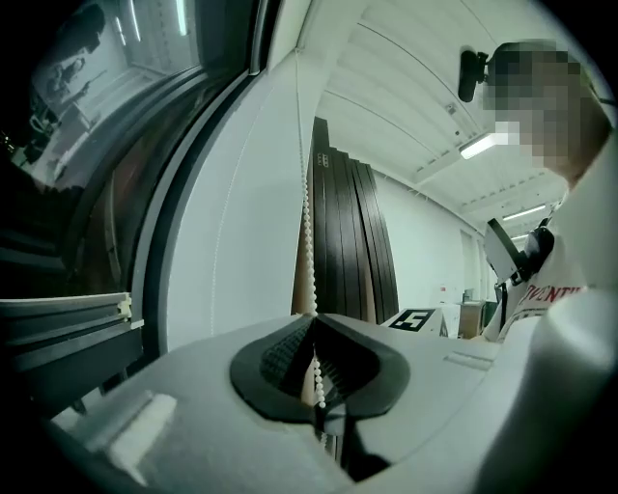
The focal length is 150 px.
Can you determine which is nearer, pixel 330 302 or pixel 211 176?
pixel 211 176

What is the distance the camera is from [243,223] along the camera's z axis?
0.909 ft

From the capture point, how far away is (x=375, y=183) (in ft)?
2.139

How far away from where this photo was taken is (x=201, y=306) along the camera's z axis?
0.733ft

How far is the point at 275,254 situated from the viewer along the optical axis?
285mm

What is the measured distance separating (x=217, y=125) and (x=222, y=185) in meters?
0.170

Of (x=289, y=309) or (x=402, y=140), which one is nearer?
(x=289, y=309)

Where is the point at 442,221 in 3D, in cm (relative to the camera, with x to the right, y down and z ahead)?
(267.9, -47.6, 234.4)

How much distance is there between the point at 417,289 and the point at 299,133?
2284 millimetres

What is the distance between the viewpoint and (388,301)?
53.7 centimetres

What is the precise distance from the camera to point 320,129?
1.523 ft

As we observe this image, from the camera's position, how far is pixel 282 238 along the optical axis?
296mm

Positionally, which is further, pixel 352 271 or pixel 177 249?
pixel 352 271

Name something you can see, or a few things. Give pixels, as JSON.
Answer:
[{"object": "bead chain", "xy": [305, 223]}]

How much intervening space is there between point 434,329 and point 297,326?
15.5 cm

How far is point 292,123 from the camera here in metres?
0.367

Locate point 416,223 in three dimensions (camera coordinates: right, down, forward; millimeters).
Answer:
(1706, -347, 2036)

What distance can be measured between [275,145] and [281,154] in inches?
1.46
